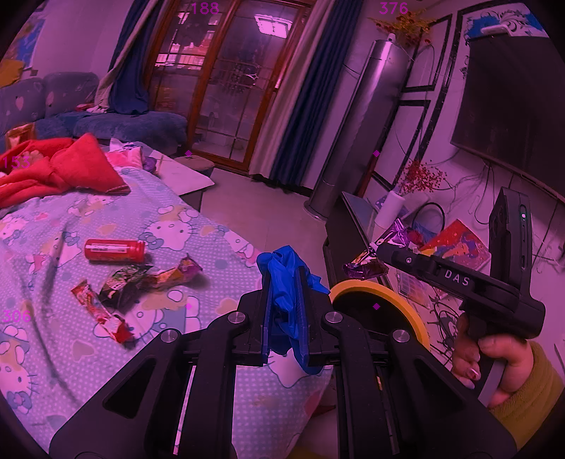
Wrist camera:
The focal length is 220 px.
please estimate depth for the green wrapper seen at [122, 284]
The green wrapper seen at [122, 284] sits about 7.9 inches away.
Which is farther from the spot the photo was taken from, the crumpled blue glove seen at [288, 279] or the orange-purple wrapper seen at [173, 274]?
The orange-purple wrapper, by depth.
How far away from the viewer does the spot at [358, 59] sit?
About 63.6 inches.
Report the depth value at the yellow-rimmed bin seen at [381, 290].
Approximately 18.8 inches.
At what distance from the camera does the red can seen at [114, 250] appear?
Roughly 8.9 inches.
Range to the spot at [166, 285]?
Roughly 9.4 inches.
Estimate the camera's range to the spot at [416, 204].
Close to 43.6 inches.
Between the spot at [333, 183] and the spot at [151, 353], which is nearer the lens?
I'd say the spot at [151, 353].
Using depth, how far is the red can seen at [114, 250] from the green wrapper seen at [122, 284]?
Straight line: 2.2 inches.
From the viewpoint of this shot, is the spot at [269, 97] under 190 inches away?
Yes.
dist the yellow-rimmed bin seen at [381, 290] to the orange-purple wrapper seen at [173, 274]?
The distance is about 18.0 inches.
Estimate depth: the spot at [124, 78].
It's 58.8 inches away.
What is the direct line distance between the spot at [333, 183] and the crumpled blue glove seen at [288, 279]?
I get 72.6 inches.
